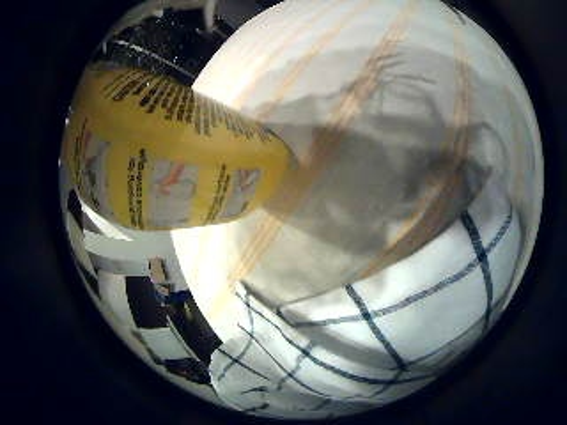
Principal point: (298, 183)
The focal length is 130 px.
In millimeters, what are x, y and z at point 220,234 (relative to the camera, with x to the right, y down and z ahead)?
(-75, 55, 103)

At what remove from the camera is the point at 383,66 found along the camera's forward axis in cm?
6.6

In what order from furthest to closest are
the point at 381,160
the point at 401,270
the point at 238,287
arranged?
the point at 238,287
the point at 381,160
the point at 401,270

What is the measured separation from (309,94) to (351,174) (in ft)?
0.215

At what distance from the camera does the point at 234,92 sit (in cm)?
15.1

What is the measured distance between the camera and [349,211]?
0.200 ft

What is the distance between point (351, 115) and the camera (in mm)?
70

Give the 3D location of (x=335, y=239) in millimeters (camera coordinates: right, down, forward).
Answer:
(16, 33, 61)

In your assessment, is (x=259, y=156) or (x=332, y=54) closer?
(x=259, y=156)

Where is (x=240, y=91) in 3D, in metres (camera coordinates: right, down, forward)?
(-0.081, -0.107, 0.144)

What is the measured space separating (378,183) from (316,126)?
0.049 m

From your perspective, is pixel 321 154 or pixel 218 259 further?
pixel 218 259

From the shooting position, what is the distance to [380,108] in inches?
2.49

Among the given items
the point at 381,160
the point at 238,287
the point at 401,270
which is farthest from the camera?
the point at 238,287

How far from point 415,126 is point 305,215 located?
7.5 cm

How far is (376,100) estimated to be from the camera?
0.213 feet

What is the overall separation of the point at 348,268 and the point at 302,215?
0.121 ft

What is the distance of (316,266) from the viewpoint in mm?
62

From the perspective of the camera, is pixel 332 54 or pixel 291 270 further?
pixel 332 54

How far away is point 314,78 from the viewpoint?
90 millimetres

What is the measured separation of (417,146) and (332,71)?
7.9 cm

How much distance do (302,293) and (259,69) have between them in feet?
0.732

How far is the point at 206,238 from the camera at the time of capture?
114mm
